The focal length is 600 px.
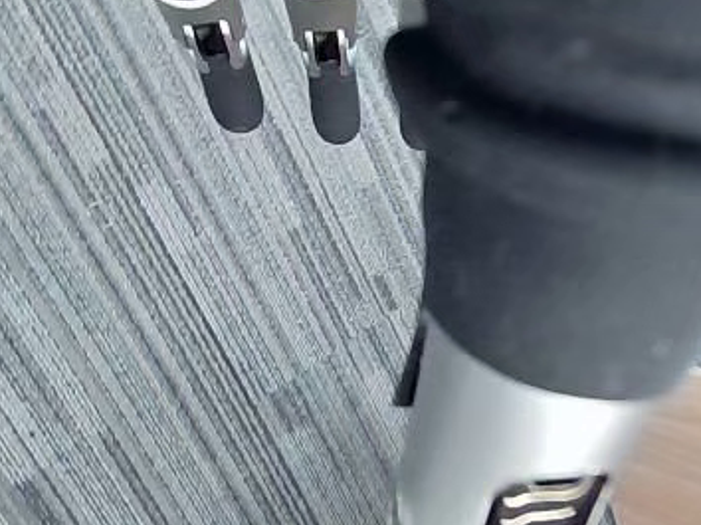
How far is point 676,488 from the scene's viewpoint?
666mm

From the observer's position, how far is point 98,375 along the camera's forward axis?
54.9 cm

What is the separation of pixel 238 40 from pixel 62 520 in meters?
0.517

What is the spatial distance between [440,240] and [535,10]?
0.084ft

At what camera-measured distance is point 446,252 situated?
0.063 metres

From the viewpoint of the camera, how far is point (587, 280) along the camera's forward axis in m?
0.054

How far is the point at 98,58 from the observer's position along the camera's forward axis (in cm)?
54.7

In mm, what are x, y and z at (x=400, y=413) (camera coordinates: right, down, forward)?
(59, 171, 687)

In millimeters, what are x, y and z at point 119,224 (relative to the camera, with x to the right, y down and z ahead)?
(-203, -34, 556)

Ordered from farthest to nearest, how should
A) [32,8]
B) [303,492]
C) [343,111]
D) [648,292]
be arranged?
[303,492] → [32,8] → [343,111] → [648,292]

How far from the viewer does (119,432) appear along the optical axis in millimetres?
557

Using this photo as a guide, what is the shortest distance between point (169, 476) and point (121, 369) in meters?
0.109

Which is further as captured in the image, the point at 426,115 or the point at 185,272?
the point at 185,272

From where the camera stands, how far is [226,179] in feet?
1.961

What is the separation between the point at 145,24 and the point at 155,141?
10.6 centimetres

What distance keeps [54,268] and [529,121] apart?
55.0 centimetres

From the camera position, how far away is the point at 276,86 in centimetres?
62.0

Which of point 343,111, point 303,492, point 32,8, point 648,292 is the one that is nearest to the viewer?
point 648,292

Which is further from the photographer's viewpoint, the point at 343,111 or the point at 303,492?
the point at 303,492

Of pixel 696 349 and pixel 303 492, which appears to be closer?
pixel 696 349

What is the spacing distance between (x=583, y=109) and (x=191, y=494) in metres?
0.605

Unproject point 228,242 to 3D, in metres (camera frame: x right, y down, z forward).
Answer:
(-0.117, -0.020, 0.599)

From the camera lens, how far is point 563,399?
0.197 ft
